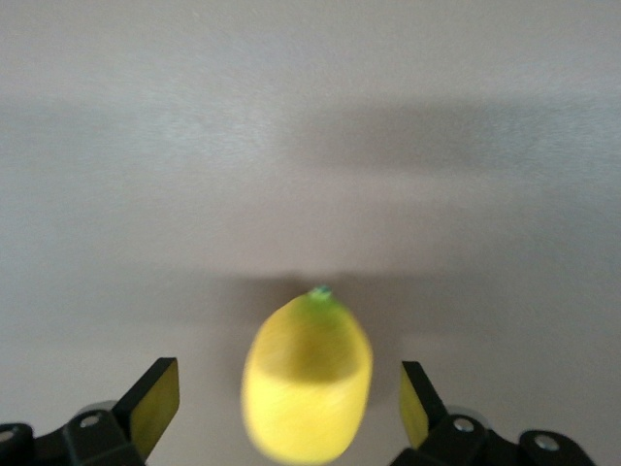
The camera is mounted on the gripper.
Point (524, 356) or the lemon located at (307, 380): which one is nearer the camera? The lemon located at (307, 380)
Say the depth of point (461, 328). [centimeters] 21.2 centimeters
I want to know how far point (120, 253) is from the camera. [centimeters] 21.6 centimeters
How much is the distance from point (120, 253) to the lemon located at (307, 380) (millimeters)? 132 millimeters
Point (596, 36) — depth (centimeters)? 17.1 centimeters
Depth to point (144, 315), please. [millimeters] 225 millimeters
